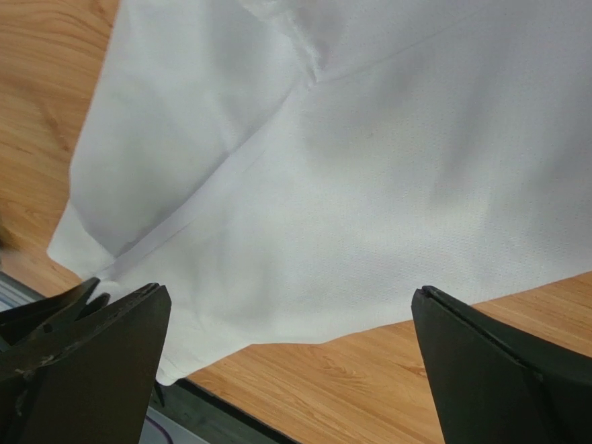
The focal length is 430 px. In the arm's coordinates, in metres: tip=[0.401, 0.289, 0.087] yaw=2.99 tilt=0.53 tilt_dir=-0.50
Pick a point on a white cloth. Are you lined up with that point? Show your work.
White cloth: at (345, 152)
Where the gripper would land: (363, 191)
Error right in the image ~ -0.010 m
Error up in the image ~ 0.018 m
Image right, in the arm's axes = (cos(yaw), sin(yaw)) = (cos(2.99), sin(2.99)) = (-0.989, 0.151)
Image up, in the arm's axes = (-sin(yaw), cos(yaw)) = (-0.151, -0.989)
Move = error right * image right + error up * image up = -0.010 * (-0.989, 0.151) + 0.018 * (-0.151, -0.989) = (0.007, -0.019) m
New position = tip + move = (0.401, 0.289) + (0.007, -0.019) = (0.408, 0.270) m
Distance to move = sqrt(0.007**2 + (-0.019)**2) = 0.02025 m
Lined up (within 0.02 m)? 0.02025 >= 0.02, so no
